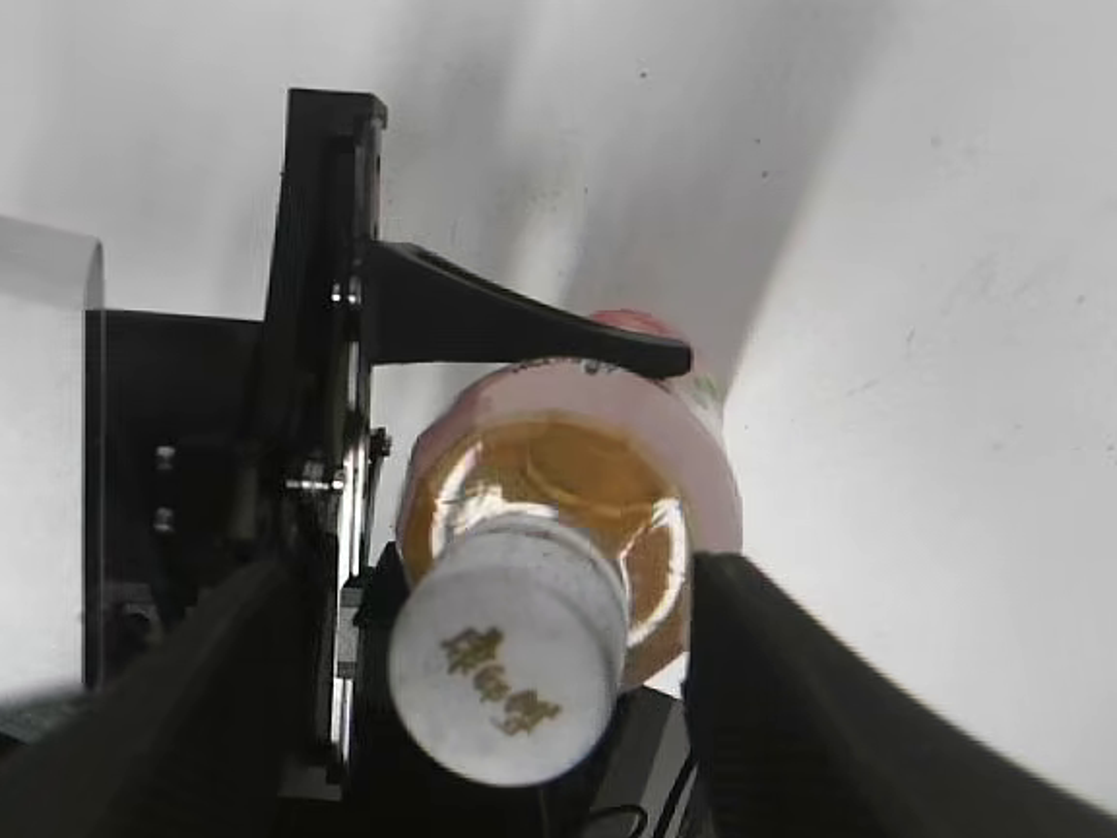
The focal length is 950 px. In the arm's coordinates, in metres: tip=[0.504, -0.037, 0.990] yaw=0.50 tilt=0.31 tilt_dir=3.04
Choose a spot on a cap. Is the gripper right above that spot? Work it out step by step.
Cap: at (509, 656)
Going straight down, the gripper lands at: (491, 629)
Offset right in the picture ≈ 0.005 m
Offset up in the picture ≈ 0.002 m
Picture right, in the arm's axes = (cos(yaw), sin(yaw)) = (cos(0.50), sin(0.50)) = (0.878, 0.479)
Picture up, in the arm's axes = (-sin(yaw), cos(yaw)) = (-0.479, 0.878)
Move = offset right × picture right + offset up × picture up = 0.005 × (0.878, 0.479) + 0.002 × (-0.479, 0.878) = (0.003, 0.004) m
Target = tip + move = (0.504, -0.037) + (0.003, 0.004) = (0.507, -0.033) m
Distance to move = √(0.003² + 0.004²) = 0.005 m
Lined up (within 0.02 m)? 0.005 < 0.02, so yes
